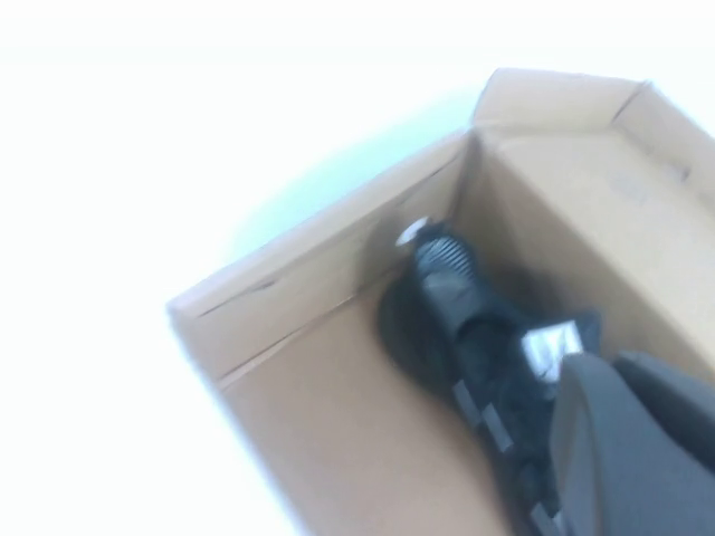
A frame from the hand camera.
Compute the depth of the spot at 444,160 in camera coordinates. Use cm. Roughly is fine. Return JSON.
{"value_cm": 40}

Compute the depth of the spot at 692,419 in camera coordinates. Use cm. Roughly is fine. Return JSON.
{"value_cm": 9}

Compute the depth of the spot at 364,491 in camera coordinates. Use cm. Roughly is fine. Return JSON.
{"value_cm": 43}

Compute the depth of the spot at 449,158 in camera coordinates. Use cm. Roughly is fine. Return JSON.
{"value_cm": 40}

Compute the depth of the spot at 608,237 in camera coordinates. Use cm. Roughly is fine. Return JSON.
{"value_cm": 39}

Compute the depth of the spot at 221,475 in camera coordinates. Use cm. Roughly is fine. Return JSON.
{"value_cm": 44}

